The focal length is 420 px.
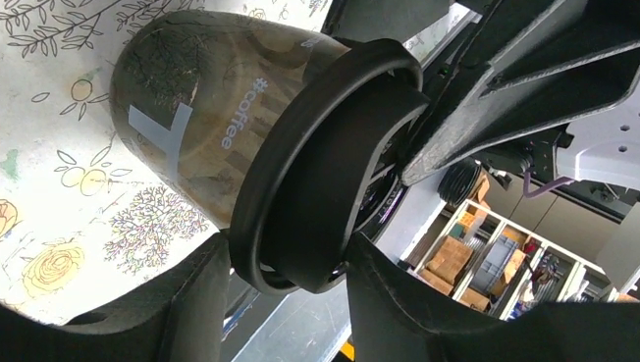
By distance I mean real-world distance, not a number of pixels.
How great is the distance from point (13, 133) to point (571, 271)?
4.15 m

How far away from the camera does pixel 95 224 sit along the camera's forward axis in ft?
0.61

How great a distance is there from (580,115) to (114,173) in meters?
0.18

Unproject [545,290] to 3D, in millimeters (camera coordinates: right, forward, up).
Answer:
(1855, 3584, -909)

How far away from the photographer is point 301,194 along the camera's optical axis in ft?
0.35

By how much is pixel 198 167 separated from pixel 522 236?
4.07m

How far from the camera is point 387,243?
69.7 centimetres

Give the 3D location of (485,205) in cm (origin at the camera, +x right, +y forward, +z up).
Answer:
(150.1, 394.1, -22.4)

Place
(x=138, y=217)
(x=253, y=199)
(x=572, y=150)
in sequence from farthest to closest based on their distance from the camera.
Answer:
(x=572, y=150)
(x=138, y=217)
(x=253, y=199)

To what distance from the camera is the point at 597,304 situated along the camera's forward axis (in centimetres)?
3.6

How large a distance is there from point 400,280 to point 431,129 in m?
0.05

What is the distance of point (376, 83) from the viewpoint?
0.11 m

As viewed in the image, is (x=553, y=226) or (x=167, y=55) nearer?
(x=167, y=55)

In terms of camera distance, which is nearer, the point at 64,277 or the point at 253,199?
the point at 253,199

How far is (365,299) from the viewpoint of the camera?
0.10m

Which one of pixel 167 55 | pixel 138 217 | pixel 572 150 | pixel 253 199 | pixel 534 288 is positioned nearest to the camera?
pixel 253 199

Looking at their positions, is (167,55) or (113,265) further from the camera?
(113,265)

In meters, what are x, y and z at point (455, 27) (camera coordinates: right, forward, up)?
(0.145, 0.461, 0.164)

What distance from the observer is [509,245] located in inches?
146.48

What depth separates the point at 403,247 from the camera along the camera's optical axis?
0.84 m

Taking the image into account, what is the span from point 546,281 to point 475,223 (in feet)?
2.35

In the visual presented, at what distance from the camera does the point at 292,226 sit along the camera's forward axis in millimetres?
110

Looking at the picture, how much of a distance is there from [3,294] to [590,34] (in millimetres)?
229
